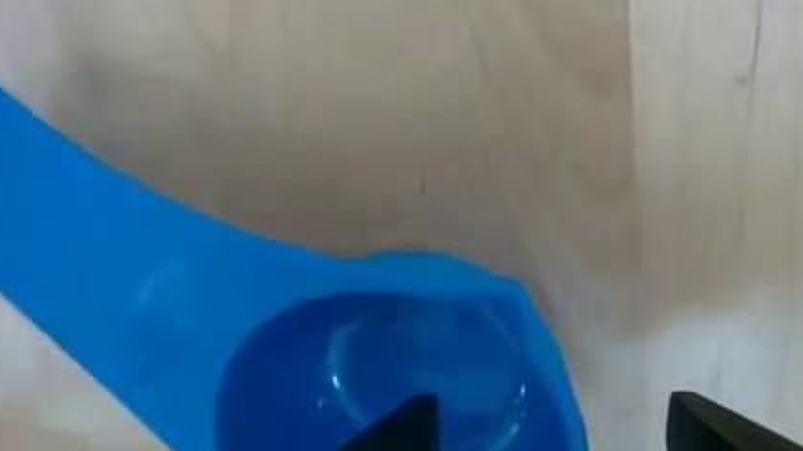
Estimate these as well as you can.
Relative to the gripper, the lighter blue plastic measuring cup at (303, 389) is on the left.
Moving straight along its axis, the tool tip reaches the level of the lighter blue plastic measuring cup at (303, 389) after 1.9 centimetres.
